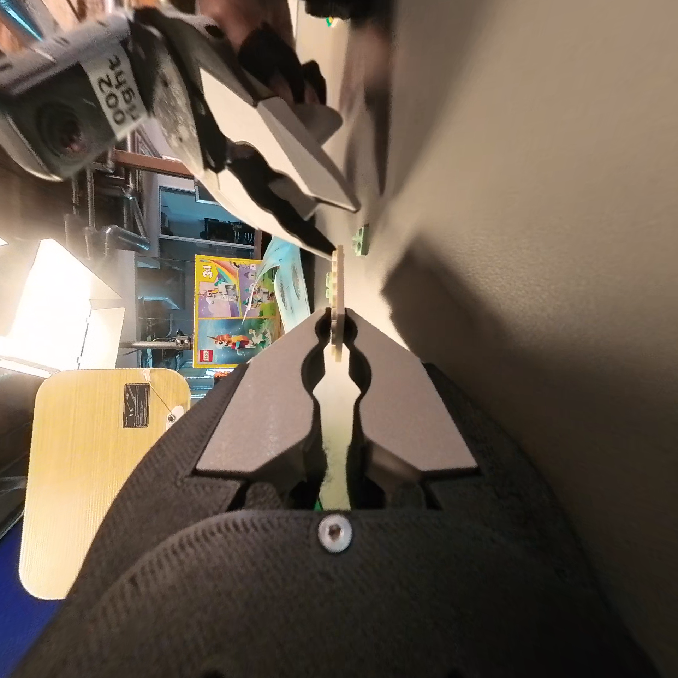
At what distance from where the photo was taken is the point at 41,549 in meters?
0.431

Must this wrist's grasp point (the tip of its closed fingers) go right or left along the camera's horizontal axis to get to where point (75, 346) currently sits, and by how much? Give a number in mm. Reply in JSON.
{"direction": "left", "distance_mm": 614}

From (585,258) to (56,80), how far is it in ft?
0.762

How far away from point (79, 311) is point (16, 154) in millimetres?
708

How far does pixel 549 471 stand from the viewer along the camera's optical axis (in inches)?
2.60

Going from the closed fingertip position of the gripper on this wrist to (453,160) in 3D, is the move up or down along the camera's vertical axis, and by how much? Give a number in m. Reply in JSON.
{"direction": "up", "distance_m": 0.047}

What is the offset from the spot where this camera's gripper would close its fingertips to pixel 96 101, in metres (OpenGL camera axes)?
(-0.135, 0.117, -0.006)

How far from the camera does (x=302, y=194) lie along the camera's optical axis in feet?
0.642

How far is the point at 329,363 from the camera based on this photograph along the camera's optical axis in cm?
23.0

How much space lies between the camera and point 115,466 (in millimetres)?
448

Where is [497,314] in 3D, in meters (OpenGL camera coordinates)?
(0.045, 0.007, -0.080)

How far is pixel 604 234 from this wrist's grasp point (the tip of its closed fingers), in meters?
0.109

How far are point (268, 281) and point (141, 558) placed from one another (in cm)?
49.3

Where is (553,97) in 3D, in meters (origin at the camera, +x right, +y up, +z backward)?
(0.051, 0.057, -0.067)

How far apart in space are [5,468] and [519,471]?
4483mm

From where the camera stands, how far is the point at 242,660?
38 mm

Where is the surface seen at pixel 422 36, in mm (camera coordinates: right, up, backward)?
(35, 125, -117)

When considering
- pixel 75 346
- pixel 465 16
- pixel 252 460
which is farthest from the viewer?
pixel 75 346

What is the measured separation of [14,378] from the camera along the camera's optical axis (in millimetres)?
3039

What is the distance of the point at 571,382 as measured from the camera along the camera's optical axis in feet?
0.204

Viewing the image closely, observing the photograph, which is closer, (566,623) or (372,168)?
(566,623)

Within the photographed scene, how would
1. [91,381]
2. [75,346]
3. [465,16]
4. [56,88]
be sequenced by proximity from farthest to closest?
1. [75,346]
2. [91,381]
3. [56,88]
4. [465,16]

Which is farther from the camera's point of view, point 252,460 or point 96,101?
point 96,101

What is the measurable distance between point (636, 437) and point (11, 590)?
6.511ft

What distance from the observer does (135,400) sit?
460mm

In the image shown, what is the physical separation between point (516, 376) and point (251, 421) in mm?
71

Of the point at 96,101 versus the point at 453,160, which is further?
the point at 96,101
